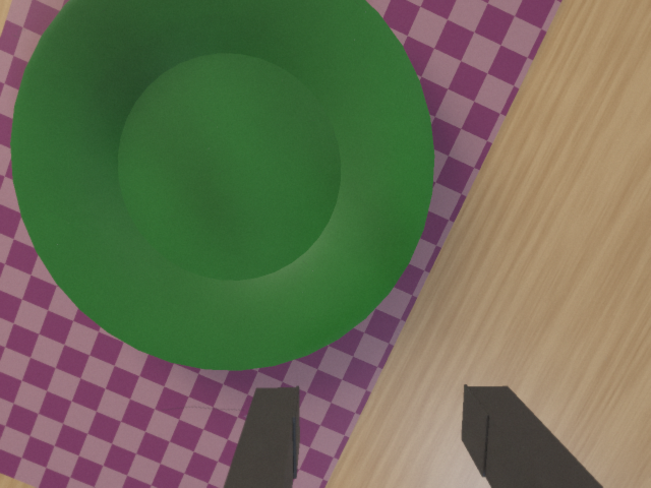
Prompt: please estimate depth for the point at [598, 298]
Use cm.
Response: It's about 17.8 centimetres away.

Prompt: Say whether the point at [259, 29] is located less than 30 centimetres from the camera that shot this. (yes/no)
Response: Yes.

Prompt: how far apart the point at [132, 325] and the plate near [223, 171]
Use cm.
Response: They're about 7.9 centimetres apart.

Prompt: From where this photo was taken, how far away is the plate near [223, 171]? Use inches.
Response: The plate near [223, 171] sits about 6.6 inches away.

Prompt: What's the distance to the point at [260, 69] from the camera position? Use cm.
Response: Close to 16.3 centimetres.

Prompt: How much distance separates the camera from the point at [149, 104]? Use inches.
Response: The depth is 6.5 inches.

